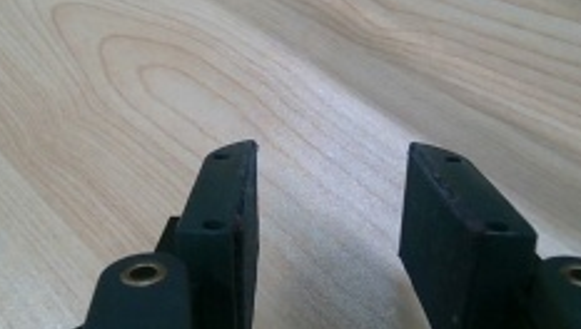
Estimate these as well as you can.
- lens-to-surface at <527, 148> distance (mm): 129
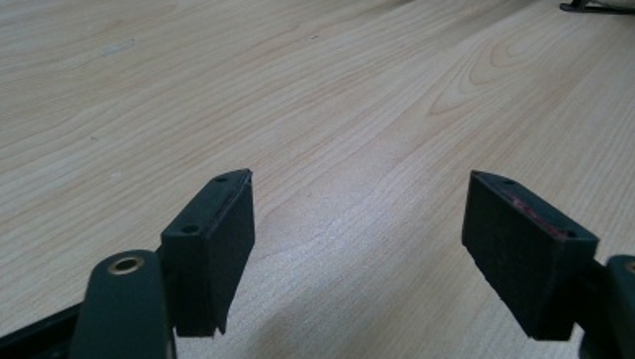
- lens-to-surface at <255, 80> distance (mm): 215
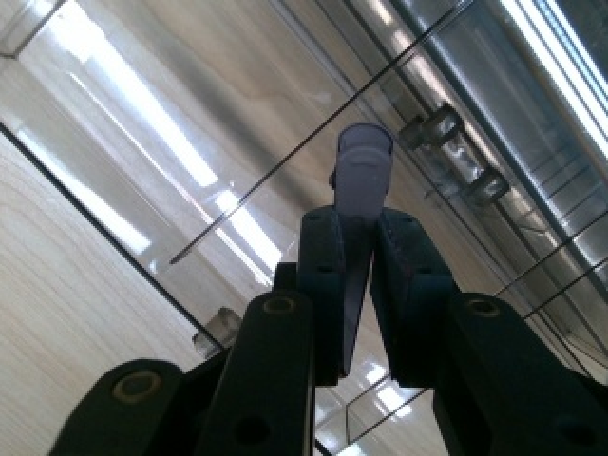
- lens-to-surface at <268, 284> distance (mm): 196
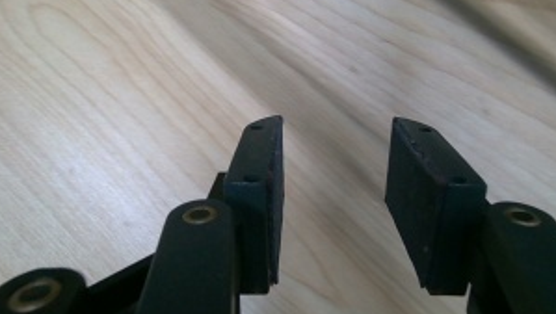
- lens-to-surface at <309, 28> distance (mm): 143
